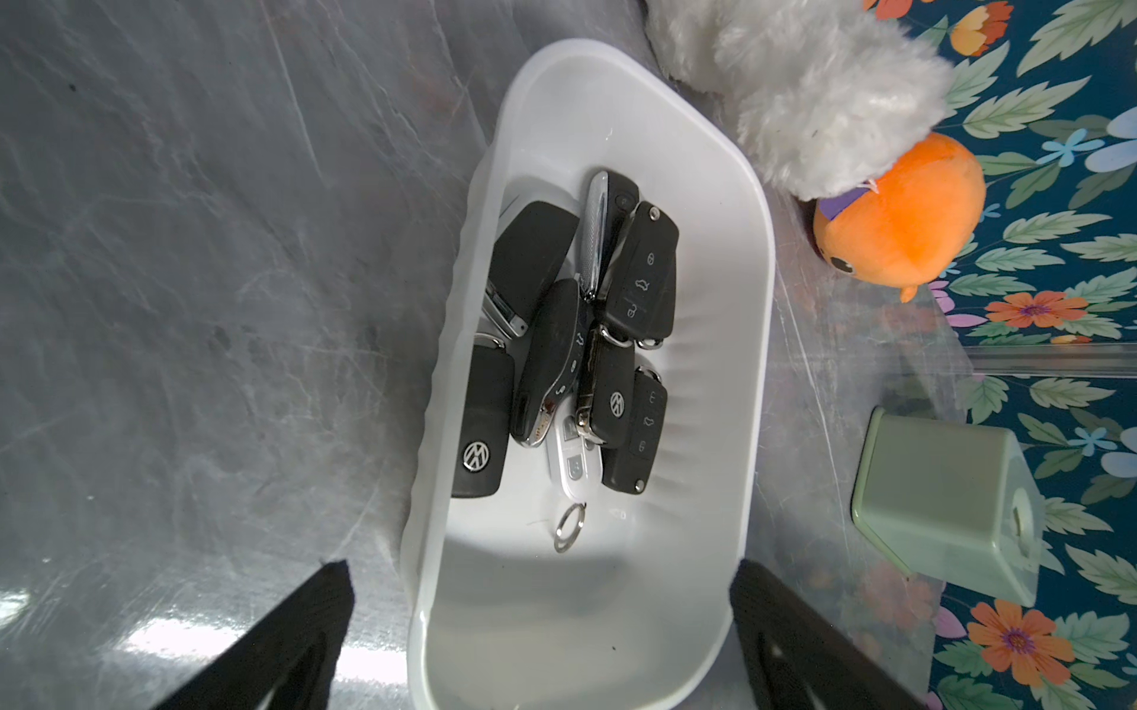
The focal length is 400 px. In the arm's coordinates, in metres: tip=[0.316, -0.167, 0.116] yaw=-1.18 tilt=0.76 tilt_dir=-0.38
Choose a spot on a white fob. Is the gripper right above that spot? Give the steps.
White fob: pixel (574, 461)
Going straight down, the gripper lands at: (426, 485)
Offset right in the picture ≈ 0.071 m
Offset up in the picture ≈ 0.005 m
Picture right, in the arm's axes = (cos(yaw), sin(yaw)) = (cos(-1.18), sin(-1.18)) = (0.381, -0.925)
Picture up, in the arm's axes = (-sin(yaw), cos(yaw)) = (0.925, 0.381)
Move = offset right × picture right + offset up × picture up = 0.071 × (0.381, -0.925) + 0.005 × (0.925, 0.381) = (0.032, -0.064) m
New position = tip + move = (0.316, -0.167) + (0.032, -0.064) = (0.348, -0.231) m
Distance to move = √(0.032² + (-0.064)²) = 0.072 m
Lined up (within 0.02 m)? 0.072 ≥ 0.02, so no
